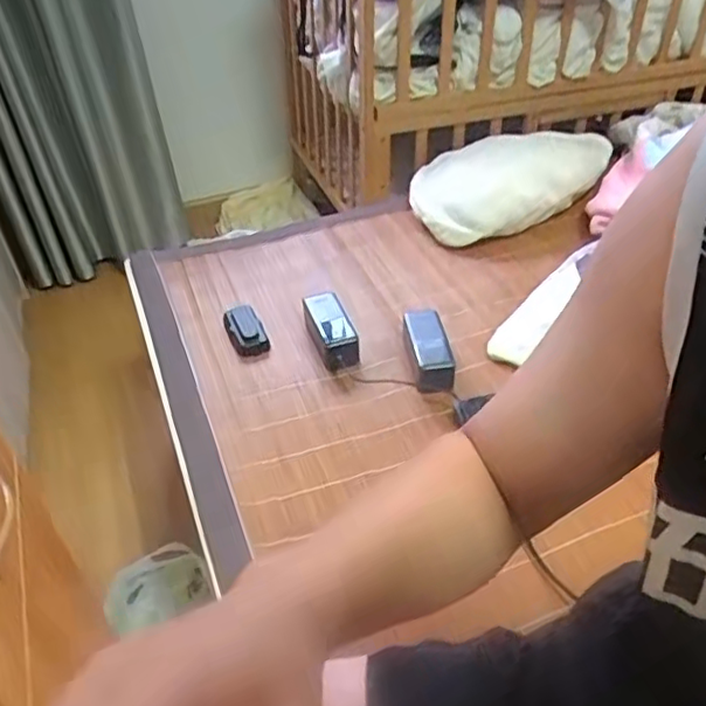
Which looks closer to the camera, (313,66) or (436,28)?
(436,28)

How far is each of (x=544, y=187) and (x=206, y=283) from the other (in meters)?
0.627

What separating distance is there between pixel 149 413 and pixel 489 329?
795 millimetres

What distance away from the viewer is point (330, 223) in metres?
1.281

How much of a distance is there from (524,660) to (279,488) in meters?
0.395

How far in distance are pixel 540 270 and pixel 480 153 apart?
1.039ft

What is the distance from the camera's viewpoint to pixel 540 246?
120.5 centimetres

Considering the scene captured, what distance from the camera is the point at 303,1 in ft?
4.371

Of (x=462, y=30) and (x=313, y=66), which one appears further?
(x=313, y=66)

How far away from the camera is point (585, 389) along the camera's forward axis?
392 mm

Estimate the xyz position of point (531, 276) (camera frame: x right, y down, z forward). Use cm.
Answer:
(29.5, -12.7, 111.7)

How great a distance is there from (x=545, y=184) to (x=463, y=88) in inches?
10.45

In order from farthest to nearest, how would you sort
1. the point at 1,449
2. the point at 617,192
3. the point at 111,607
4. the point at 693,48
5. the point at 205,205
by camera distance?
the point at 205,205
the point at 693,48
the point at 617,192
the point at 111,607
the point at 1,449

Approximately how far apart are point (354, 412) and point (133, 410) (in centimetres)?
69.3

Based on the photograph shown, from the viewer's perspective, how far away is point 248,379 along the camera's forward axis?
98.0 centimetres

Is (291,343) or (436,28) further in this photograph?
(436,28)

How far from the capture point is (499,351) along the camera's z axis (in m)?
0.988

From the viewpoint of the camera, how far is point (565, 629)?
1.664 feet

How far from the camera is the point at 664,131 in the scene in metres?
1.226

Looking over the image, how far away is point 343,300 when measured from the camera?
1.120 meters

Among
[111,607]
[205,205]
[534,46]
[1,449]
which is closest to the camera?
[1,449]

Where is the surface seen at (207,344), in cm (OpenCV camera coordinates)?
(-22.7, -1.4, 105.4)

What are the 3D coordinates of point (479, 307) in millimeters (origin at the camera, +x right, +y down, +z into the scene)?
(202, -72, 1074)
